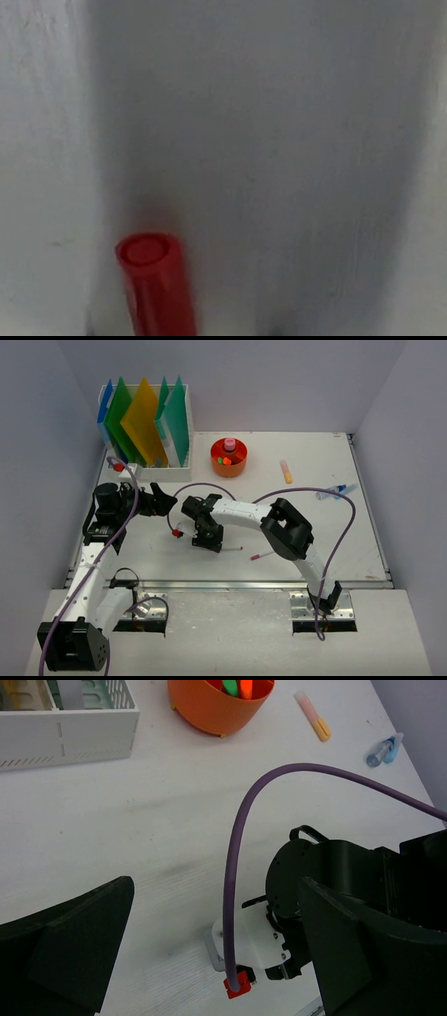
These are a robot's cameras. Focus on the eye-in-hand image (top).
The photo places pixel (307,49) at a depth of 10 cm.
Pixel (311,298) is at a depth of 13 cm.
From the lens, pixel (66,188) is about 12 cm away.
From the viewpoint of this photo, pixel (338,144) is 11 cm away.
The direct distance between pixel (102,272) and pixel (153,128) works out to 3 cm.
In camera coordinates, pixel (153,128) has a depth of 11 cm.
